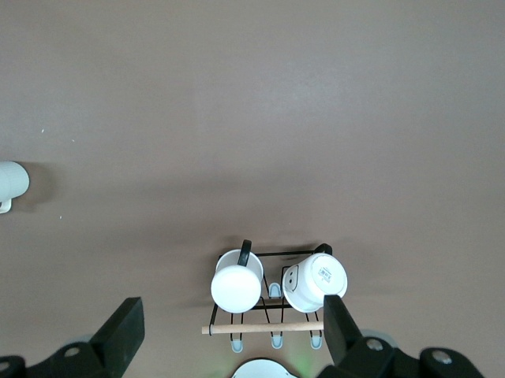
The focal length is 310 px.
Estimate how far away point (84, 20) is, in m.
0.570
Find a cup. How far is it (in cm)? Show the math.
Location: (319, 276)
Endpoints: (285, 298), (342, 267)
Size in the image = sqrt((342 - 285)^2 + (298 - 267)^2) = 65 px
True size: about 11.9 cm
Distance from the camera = focal length * true size / size in the image = 310 * 11.9 / 65 = 56.8 cm
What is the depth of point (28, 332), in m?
0.707
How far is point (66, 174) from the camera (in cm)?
63.1
